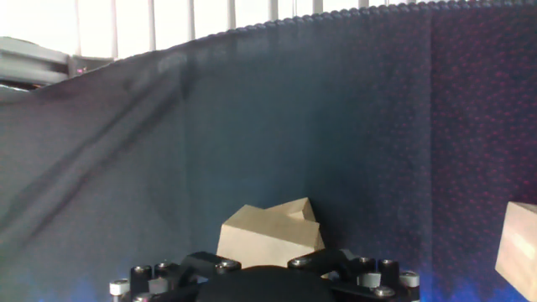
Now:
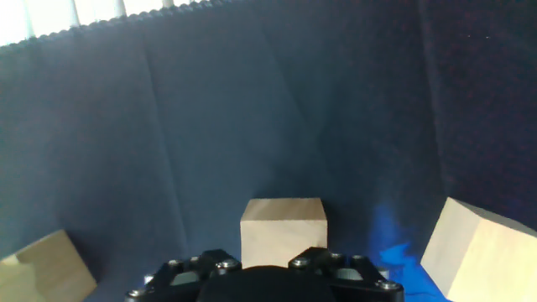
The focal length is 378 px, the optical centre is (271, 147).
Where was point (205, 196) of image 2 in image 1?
[458, 192]
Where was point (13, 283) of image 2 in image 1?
[313, 235]
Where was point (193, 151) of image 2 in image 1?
[455, 145]
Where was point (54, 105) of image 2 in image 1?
[324, 80]
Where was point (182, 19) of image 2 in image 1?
[472, 17]
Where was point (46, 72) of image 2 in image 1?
[324, 48]
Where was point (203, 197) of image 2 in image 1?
[456, 192]
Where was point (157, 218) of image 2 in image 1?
[402, 204]
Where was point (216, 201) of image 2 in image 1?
[469, 199]
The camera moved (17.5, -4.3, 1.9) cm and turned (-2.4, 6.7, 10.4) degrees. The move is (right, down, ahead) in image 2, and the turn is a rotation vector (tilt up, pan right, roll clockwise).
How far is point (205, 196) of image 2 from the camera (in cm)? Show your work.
Same point in image 1: (458, 192)
Lens distortion: small
Corrected for the turn = (458, 192) rotated by (2.4, -6.7, -10.4) degrees = (409, 145)
Disparity in x = 409 - 205 = 204 px
Pixels from centre = 409 - 271 = 138 px
Depth = (focal length × move right - pixels from centre × move ahead) / disparity = (378 × 17.5 - 138 × 1.9) / 204 = (6615 - 262.2) / 204 = 6352.8 / 204 = 31.1 cm
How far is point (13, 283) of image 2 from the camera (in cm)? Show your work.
Same point in image 1: (313, 235)
Lens distortion: small
Corrected for the turn = (313, 235) rotated by (2.4, -6.7, -10.4) degrees = (282, 213)
Disparity in x = 282 - 13 = 269 px
Pixels from centre = 282 - 271 = 11 px
Depth = (focal length × move right - pixels from centre × move ahead) / disparity = (378 × 17.5 - 11 × 1.9) / 269 = (6615 - 20.9) / 269 = 6594.1 / 269 = 24.5 cm
